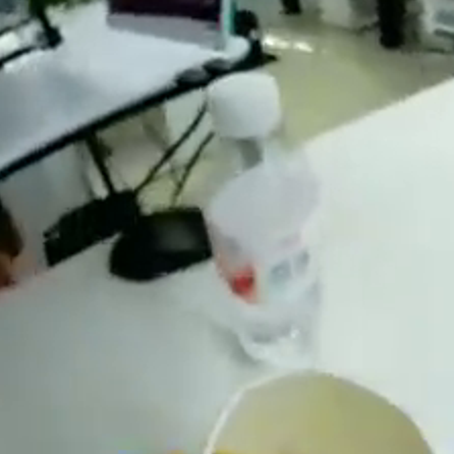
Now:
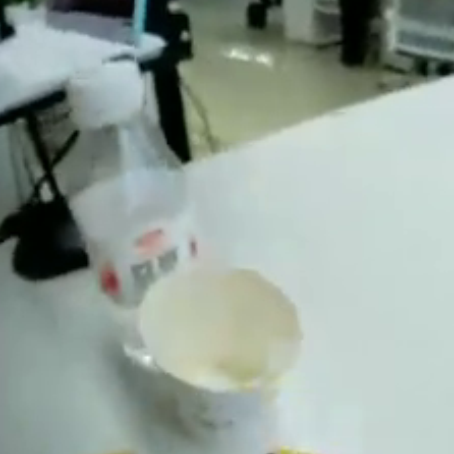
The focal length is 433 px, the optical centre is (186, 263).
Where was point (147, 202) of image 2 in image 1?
[284, 209]
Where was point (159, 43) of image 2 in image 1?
[244, 45]
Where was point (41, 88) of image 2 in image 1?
[136, 95]
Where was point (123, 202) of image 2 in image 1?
[262, 210]
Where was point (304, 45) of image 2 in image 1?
[342, 30]
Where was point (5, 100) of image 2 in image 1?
[97, 108]
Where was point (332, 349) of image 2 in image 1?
[430, 335]
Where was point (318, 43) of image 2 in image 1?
[356, 27]
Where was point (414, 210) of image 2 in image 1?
out of view
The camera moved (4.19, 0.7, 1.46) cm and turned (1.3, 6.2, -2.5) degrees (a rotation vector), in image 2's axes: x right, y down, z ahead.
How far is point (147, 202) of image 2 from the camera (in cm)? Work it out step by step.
In image 1: (284, 209)
Lens distortion: small
Without the rotation = (284, 209) rotated by (-1.3, -6.2, 2.5) degrees = (238, 223)
Parallax in x = 238 − 147 = 91 px
Pixels from centre = 238 − 186 = 52 px
Depth = (focal length × move right − pixels from centre × move ahead) ÷ parallax = (433 × 4.19 − 52 × 1.46) ÷ 91 = (1814.27 − 75.92) ÷ 91 = 1738.35 ÷ 91 = 19.1 cm
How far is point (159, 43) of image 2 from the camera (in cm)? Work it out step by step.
In image 1: (244, 45)
Lens distortion: too large to triangulate
Estimated depth ≈ 31.8 cm
